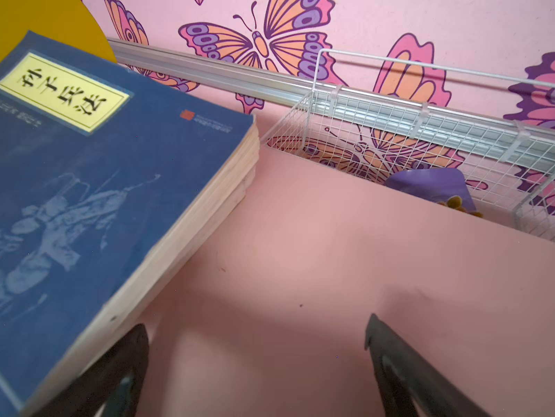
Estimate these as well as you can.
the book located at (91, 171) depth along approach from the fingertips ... 1.7 in
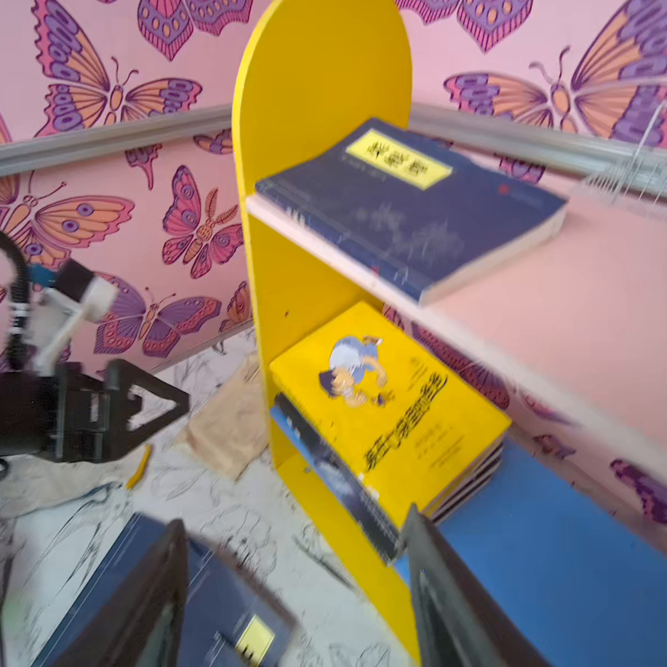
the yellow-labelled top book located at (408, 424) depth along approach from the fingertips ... 8.7 in
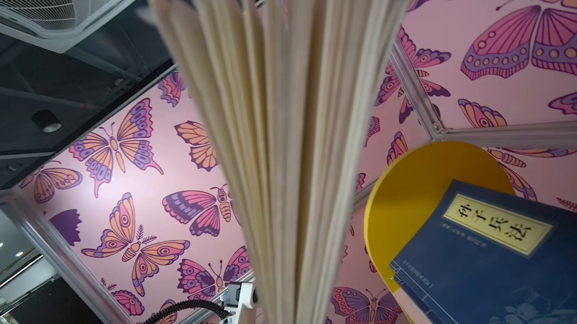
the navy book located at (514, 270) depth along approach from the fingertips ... 2.9 in
